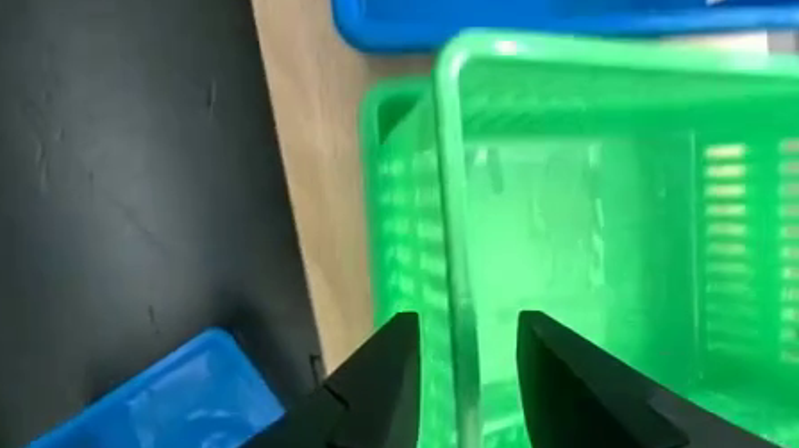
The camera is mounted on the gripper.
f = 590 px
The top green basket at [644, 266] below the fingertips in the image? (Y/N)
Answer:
N
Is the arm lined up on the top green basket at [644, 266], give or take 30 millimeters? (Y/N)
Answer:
N
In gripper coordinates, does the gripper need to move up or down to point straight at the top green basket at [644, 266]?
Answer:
down
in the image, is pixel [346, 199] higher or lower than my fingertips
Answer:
higher
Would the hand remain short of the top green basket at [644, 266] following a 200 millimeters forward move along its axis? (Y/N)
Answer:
N
